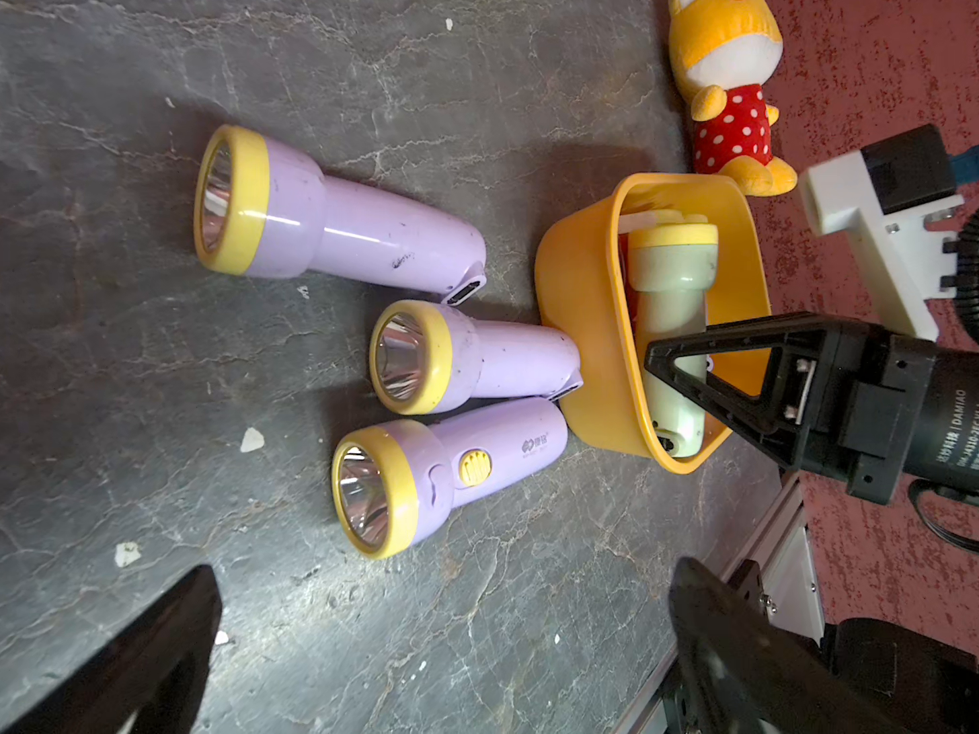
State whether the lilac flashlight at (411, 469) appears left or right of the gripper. left
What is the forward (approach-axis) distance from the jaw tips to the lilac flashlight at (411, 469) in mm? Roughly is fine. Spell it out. sixty-three millimetres
